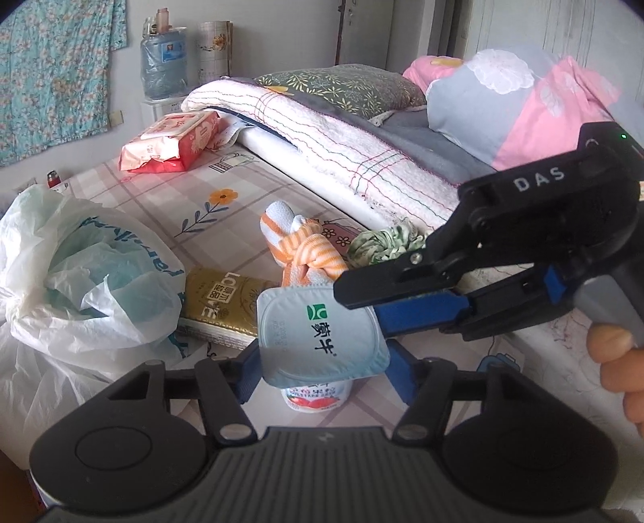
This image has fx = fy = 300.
Report the depth value at the spot at 490,415.
=> 6.0 centimetres
Find the distance between the spot at 249,128 and the camera.
=> 45.3 centimetres
is the spot at 267,203 behind the spot at 107,318 depth-wise
(yes/no)
=> Yes
need distance the spot at 490,415 to the spot at 107,318
=> 16.6 centimetres
distance from camera to the spot at 243,490?
=> 4.3 centimetres
Guess how far the spot at 323,311 is from the lens.
=> 13.5 centimetres
Checking: how far is the spot at 323,311 from the spot at 243,490?
=> 9.6 centimetres
Range to the spot at 122,250?
=> 17.4 centimetres
